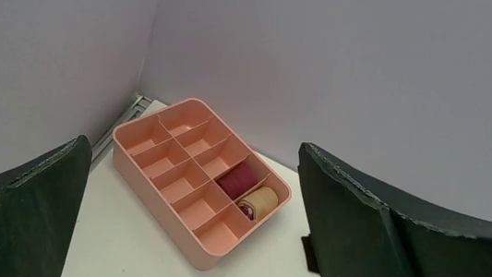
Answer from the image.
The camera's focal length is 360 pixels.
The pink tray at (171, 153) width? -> approximately 301 mm
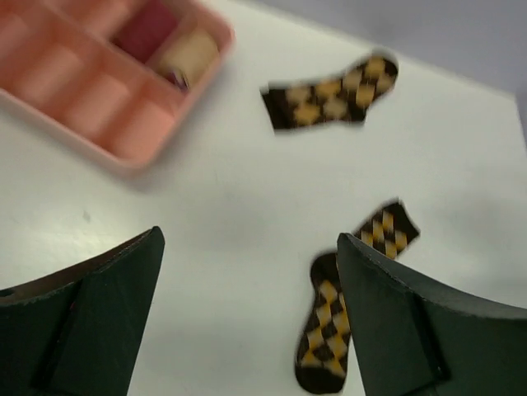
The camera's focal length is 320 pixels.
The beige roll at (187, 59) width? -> approximately 51 mm
